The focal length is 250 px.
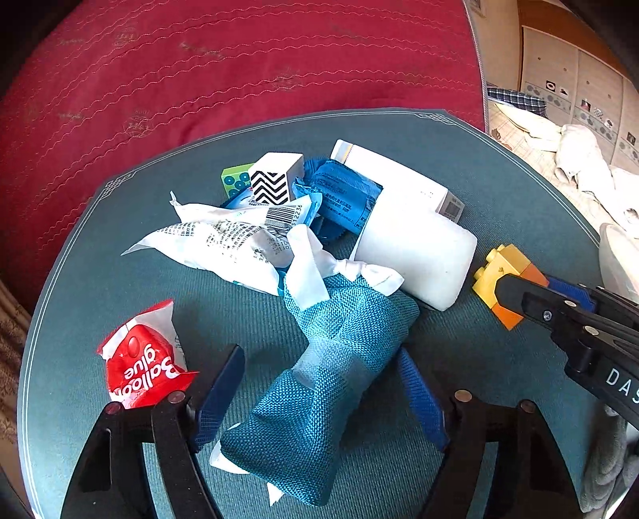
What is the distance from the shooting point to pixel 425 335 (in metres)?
0.131

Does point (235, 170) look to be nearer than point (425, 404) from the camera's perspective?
No

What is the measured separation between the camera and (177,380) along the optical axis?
9.9cm

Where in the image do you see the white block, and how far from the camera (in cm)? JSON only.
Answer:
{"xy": [419, 255], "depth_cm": 11.6}

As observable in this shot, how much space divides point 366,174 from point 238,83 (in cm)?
41.3

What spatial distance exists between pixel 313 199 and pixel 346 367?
0.096 metres

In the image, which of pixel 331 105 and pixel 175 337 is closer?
pixel 175 337

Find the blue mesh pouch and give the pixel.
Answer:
(323, 383)

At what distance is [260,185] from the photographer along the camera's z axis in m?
0.161

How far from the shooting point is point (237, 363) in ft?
0.331

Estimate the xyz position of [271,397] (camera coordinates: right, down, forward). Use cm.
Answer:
(-1.8, 4.2, 8.1)

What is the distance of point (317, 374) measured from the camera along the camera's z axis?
0.086m

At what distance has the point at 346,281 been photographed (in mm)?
101

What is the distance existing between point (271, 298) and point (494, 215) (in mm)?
219

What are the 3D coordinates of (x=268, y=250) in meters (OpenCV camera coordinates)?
(-0.027, -0.016, 0.125)

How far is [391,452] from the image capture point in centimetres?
9.5

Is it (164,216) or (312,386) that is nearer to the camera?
(312,386)

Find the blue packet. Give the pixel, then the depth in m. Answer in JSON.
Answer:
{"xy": [343, 196], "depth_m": 0.143}

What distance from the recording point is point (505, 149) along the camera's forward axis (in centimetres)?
30.9

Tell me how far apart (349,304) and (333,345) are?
0.060 ft
